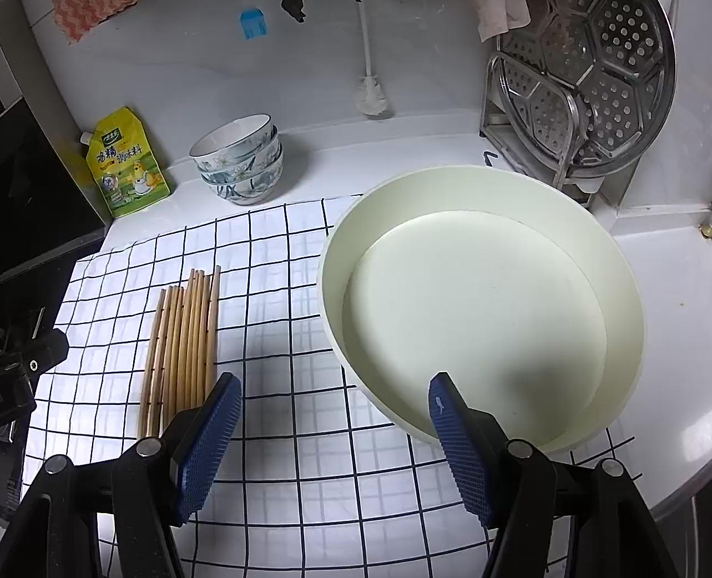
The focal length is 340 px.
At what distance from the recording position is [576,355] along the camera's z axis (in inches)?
10.07

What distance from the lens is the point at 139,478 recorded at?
0.057 metres

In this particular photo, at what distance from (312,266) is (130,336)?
23.2 cm

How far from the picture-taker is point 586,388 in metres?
0.236

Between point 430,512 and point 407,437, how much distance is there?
0.218 ft

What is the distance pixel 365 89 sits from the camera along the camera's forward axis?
0.437m

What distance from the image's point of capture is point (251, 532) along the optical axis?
0.697ft

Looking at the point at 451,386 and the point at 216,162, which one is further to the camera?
the point at 216,162

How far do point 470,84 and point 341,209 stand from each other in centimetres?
31.8

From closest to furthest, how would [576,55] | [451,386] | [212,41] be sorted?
1. [451,386]
2. [576,55]
3. [212,41]

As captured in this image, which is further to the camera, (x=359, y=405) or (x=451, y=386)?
(x=359, y=405)

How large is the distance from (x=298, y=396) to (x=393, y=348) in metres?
0.093

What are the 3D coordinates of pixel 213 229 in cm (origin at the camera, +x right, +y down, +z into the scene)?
(-18.0, -7.7, 40.3)

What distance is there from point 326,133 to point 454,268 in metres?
0.314

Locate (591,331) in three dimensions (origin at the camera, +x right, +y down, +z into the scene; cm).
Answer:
(22.6, 3.8, 26.7)

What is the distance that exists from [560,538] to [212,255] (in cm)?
47.0

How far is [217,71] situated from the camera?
387mm

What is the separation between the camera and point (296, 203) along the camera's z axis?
402 mm

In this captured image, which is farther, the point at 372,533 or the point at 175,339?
the point at 175,339

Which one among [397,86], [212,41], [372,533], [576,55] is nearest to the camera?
[372,533]

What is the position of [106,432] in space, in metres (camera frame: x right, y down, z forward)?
(-0.260, 0.150, 0.264)

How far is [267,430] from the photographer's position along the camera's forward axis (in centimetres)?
26.7

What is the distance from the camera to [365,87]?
435mm
